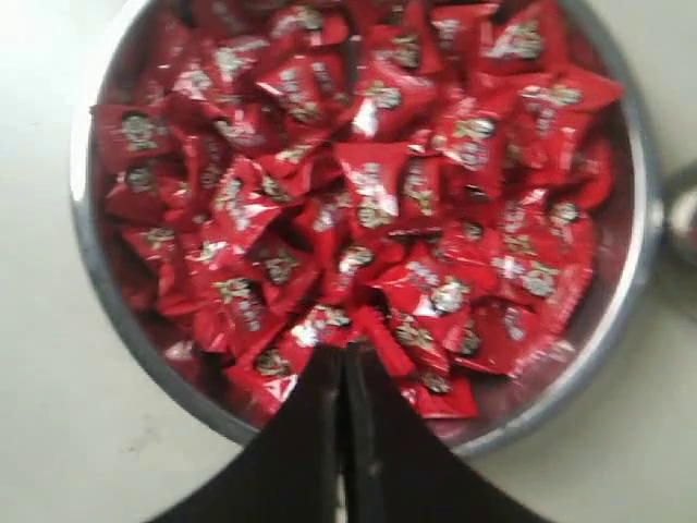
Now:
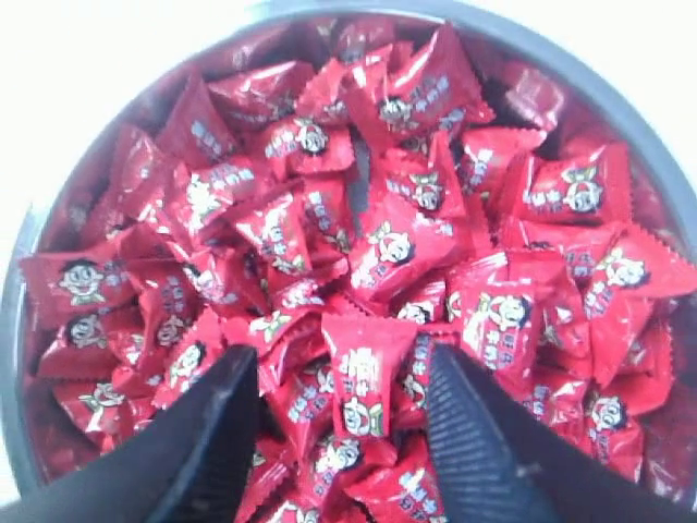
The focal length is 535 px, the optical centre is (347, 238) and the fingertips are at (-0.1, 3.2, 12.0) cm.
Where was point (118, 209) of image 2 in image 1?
[157, 82]
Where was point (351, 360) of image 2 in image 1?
[361, 172]
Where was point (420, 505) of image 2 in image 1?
[424, 279]
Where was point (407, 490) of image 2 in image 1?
[414, 271]
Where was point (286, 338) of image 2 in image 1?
[309, 159]
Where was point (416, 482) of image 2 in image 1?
[420, 264]
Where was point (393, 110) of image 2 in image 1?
out of view
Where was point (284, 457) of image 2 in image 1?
[314, 264]
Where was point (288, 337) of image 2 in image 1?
[309, 159]
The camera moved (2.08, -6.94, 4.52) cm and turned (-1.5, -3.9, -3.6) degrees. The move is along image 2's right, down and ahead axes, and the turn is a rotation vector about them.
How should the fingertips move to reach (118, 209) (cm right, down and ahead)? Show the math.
Same point in image 1: (157, 82)
Lens distortion: small
Without the rotation = (157, 82) rotated by (1.5, 3.9, 3.6) degrees = (206, 60)
Disparity in y = 60 - 209 = -149 px
Pixels from centre = 60 - 238 = -178 px
Depth = (focal length × move down - pixels from centre × move ahead) / disparity = (535 × (-6.94) - (-178) × 4.52) / (-149) = (-3712.9 - (-804.56)) / (-149) = -2908.34 / (-149) = 19.5 cm
Right of the camera = (x - centre x) × depth / focal length = (118 - 347) × 19.5 / 535 = -8.3 cm
Down from the camera = (y - centre y) × depth / focal length = (209 - 238) × 19.5 / 535 = -1.1 cm
Offset = (right, down, depth) - fingertips = (-8.3, -1.1, 19.5) - (-0.1, 3.2, 12.0) = (-8.2, -4.3, 7.5) cm
Between the fingers? no
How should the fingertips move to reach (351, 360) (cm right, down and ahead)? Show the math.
Same point in image 1: (361, 172)
Lens distortion: small
Without the rotation = (361, 172) rotated by (1.5, 3.9, 3.6) degrees = (402, 160)
Disparity in y = 160 - 360 = -200 px
Pixels from centre = 160 - 238 = -78 px
Depth = (focal length × move down - pixels from centre × move ahead) / disparity = (535 × (-6.94) - (-78) × 4.52) / (-200) = (-3712.9 - (-352.56)) / (-200) = -3360.34 / (-200) = 16.8 cm
Right of the camera = (x - centre x) × depth / focal length = (351 - 347) × 16.8 / 535 = 0.1 cm
Down from the camera = (y - centre y) × depth / focal length = (360 - 238) × 16.8 / 535 = 3.8 cm
Offset = (right, down, depth) - fingertips = (0.1, 3.8, 16.8) - (-0.1, 3.2, 12.0) = (0.2, 0.6, 4.8) cm
Between the fingers? no
